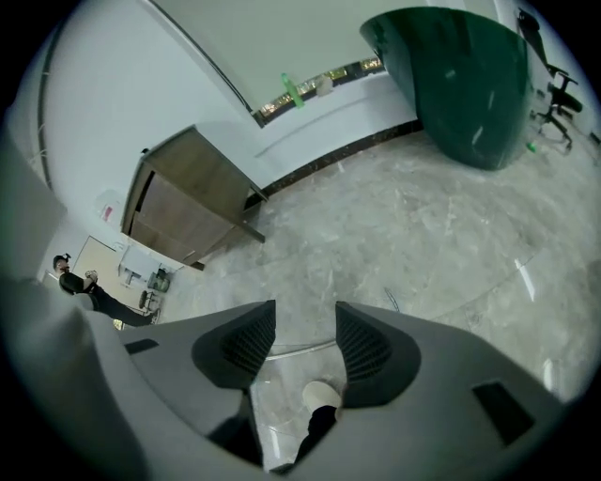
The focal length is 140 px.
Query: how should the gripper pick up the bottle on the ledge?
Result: grip it gently around the middle, keep it upright
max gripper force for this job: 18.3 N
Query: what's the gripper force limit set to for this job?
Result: the gripper force limit is set to 18.3 N.
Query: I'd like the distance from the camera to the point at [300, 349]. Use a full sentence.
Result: By my estimate, the point at [300, 349] is 46.5 cm from the camera.
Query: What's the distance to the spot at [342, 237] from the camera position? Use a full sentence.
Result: The distance from the camera to the spot at [342, 237] comes out to 63.3 cm.
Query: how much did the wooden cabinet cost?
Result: i can't tell what the cabinet cost from a photo.
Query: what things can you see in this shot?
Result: there's a wooden cabinet on legs, a big dark green curved object, a green bottle on a ledge, a black office chair, a person in dark clothes and a shiny stone-look floor.
